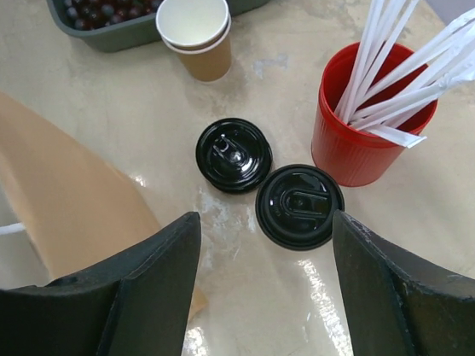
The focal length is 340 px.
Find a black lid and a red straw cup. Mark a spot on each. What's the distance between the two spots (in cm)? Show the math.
Black lid: at (299, 198), depth ≈ 32.9 cm
Red straw cup: at (356, 156), depth ≈ 33.9 cm
Gap in the image plane ≈ 7.2 cm
Depth gap = 33.9 - 32.9 = 1.0 cm
Straight-line distance = √(gap in the image plane² + depth gap²) = √(7.2² + 1.0²) = 7.3 cm
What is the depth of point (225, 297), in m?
0.41
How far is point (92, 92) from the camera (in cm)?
50.0
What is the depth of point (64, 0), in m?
0.51
